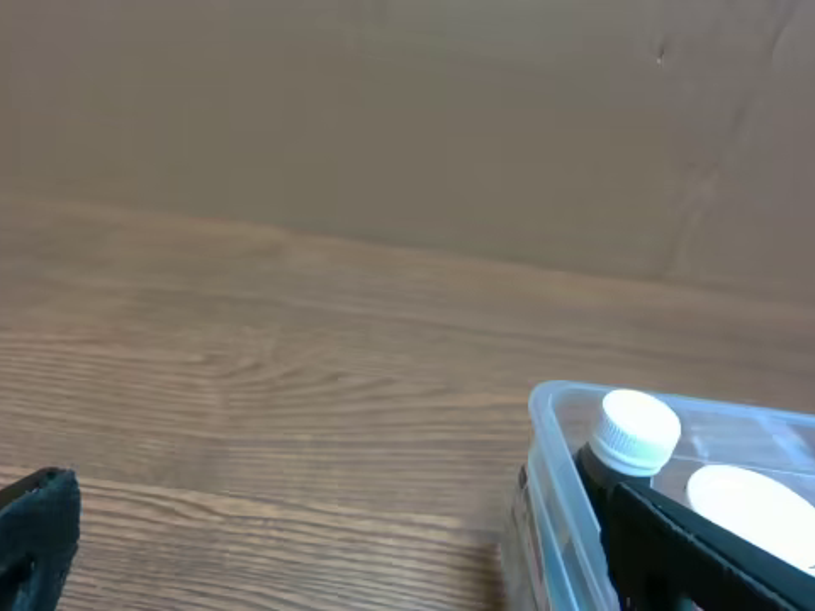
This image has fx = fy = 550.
1. Along the approach direction, how far must the gripper still advance to reach the white cap @ [637, 431]? A rough figure will do.
9 cm
2. Give me the side offset to the white cap @ [637, 431], measured from the fingertips. A rough figure will do.
11 cm right
